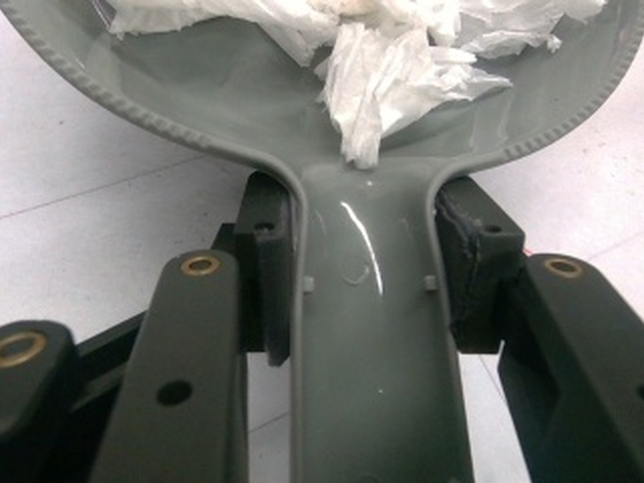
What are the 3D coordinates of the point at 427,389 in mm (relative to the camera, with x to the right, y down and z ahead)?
(18, 25, 74)

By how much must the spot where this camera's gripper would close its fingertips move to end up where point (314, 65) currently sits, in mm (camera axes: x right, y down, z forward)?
(-8, -40, 4)

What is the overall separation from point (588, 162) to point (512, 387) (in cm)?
14.5

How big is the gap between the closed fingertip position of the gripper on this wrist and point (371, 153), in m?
0.021

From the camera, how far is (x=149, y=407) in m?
0.049

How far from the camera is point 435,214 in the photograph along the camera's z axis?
88 mm

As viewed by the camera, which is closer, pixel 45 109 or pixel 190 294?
pixel 190 294

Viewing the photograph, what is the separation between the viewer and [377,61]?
0.105 meters

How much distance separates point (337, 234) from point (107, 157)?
10.4cm

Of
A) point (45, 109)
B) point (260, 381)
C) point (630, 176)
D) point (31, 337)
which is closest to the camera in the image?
point (31, 337)

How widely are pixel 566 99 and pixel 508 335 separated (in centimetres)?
6.0

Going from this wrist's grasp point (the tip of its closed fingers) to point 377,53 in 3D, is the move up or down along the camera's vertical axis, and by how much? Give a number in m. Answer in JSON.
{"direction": "up", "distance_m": 0.041}

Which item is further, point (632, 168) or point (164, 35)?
point (632, 168)

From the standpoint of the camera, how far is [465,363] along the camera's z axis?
0.144 m

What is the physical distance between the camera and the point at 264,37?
113 mm

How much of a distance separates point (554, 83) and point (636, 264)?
0.338ft

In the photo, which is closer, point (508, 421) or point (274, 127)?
point (274, 127)

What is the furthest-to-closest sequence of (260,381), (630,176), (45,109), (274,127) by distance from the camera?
(630,176) → (45,109) → (260,381) → (274,127)

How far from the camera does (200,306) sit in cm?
6.4

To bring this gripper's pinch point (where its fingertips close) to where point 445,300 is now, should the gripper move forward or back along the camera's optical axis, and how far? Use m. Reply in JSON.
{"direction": "back", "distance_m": 0.028}

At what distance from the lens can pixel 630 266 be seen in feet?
0.546

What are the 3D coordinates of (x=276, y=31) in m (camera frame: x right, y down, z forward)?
(-0.012, -0.053, 0.111)

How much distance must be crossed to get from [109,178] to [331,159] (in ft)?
0.296

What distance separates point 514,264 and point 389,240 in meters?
0.023

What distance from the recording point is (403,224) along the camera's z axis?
8.6 centimetres

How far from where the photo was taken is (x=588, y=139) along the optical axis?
18.6 centimetres

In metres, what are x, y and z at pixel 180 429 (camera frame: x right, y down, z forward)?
(-0.015, 0.020, 0.047)
